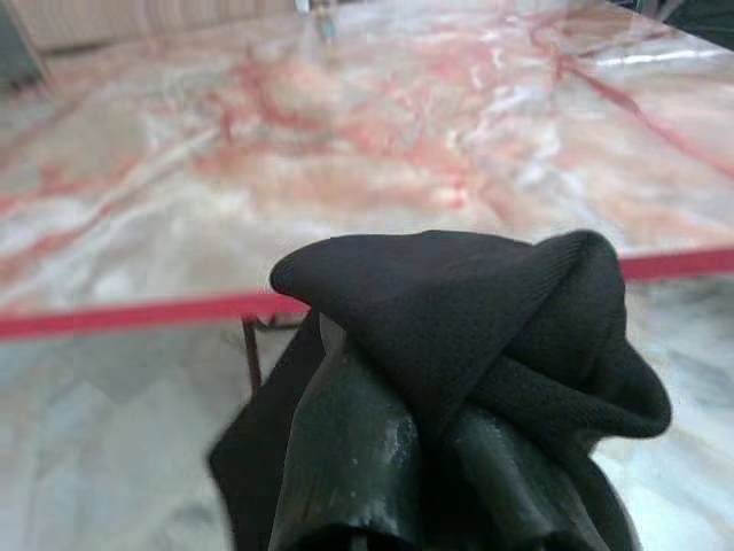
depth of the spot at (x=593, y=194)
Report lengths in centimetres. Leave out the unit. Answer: 23.3
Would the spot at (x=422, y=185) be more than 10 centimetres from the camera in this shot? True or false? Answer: true
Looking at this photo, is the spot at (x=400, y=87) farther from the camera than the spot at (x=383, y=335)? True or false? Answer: true
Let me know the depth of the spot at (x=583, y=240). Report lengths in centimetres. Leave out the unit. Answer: 7.0
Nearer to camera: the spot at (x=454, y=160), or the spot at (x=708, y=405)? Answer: spot at (x=454, y=160)
